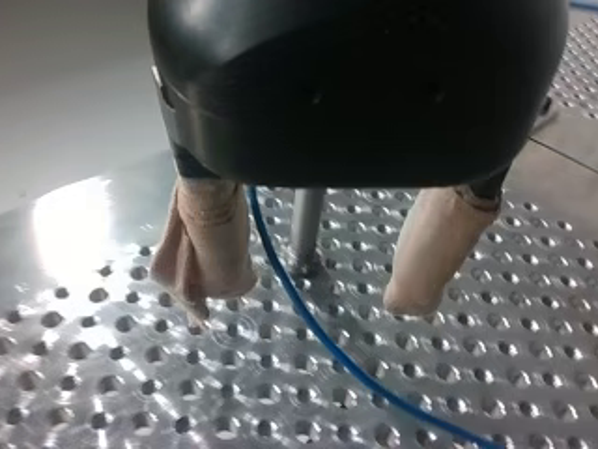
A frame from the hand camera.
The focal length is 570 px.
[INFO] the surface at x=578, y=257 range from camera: 28.6 centimetres
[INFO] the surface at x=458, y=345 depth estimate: 23.5 centimetres
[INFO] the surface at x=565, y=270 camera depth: 27.8 centimetres
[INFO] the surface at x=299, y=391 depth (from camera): 20.9 centimetres
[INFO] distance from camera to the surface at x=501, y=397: 21.8 centimetres
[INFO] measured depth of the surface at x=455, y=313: 24.8 centimetres
